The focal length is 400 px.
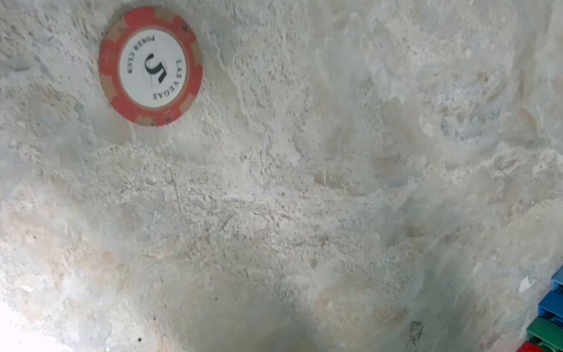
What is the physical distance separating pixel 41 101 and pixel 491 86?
0.258 metres

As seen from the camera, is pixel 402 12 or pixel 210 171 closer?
pixel 210 171

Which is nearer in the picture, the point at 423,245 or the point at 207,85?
the point at 207,85

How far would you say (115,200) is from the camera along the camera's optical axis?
15.0cm

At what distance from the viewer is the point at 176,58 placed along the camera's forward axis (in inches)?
5.87

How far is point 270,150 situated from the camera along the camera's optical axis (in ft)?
0.624

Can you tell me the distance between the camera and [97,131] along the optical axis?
140 mm

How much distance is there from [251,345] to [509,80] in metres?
0.221

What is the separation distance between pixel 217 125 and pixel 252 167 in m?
0.027

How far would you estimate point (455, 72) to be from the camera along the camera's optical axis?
25.5cm

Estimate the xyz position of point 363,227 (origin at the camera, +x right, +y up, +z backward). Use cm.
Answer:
(4.4, -2.8, -24.5)

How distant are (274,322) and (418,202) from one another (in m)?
0.115

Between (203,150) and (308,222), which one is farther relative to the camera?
(308,222)

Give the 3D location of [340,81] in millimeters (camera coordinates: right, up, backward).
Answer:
(26, 42, -205)

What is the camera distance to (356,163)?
0.227 meters

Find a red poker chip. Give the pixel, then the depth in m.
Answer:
[151,64], 0.143 m

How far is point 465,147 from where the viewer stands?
0.928 ft

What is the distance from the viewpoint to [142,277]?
0.545ft
